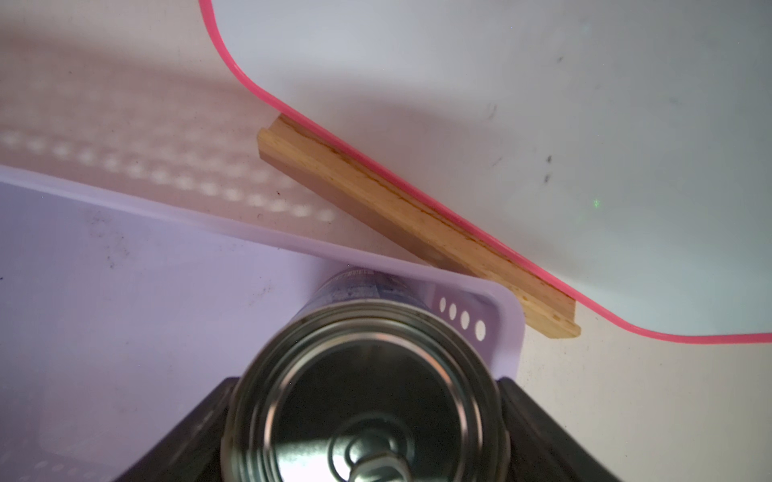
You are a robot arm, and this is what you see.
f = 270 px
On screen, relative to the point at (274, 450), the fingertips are higher.
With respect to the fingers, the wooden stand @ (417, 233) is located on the right.
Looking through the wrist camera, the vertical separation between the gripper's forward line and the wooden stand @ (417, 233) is 1.2 in up.
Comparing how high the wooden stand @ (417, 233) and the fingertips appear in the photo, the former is higher.
